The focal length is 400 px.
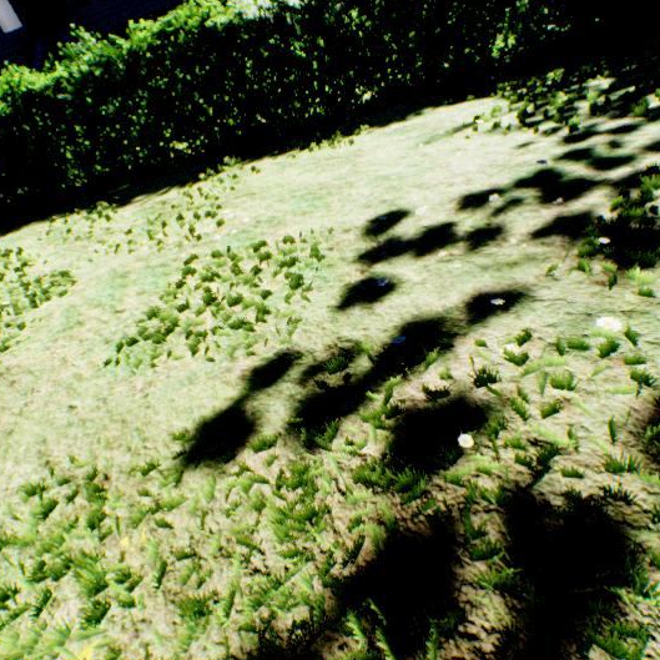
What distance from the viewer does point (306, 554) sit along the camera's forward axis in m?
1.44

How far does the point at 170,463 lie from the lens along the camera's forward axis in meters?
2.01

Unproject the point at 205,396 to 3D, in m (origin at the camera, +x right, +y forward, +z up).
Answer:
(-0.75, 2.37, -0.40)

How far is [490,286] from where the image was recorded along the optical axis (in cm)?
230

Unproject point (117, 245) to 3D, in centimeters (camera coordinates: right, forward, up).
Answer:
(-286, 536, 114)

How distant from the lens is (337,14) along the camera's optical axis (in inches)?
277

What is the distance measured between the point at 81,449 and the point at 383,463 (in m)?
1.80

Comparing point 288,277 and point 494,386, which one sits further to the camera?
point 288,277

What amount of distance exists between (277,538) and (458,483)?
71 centimetres

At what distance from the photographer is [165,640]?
4.44 ft

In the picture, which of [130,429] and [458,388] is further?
[130,429]

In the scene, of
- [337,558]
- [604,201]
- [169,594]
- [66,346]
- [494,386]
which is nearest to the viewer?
[337,558]

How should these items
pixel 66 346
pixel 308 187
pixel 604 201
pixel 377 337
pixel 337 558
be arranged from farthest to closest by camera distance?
1. pixel 308 187
2. pixel 66 346
3. pixel 604 201
4. pixel 377 337
5. pixel 337 558

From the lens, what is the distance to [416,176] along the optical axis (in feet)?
13.2

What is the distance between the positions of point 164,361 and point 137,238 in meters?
3.35

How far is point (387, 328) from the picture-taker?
2.31 meters

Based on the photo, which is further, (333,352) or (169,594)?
(333,352)

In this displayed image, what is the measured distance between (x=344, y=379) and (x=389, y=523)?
84 centimetres

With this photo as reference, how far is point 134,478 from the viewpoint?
1997 millimetres

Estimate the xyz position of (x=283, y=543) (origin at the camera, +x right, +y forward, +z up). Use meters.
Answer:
(-0.18, 1.50, -0.81)

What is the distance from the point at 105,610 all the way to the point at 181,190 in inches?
250

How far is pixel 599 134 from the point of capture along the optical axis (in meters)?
3.66

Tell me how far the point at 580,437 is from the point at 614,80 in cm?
553
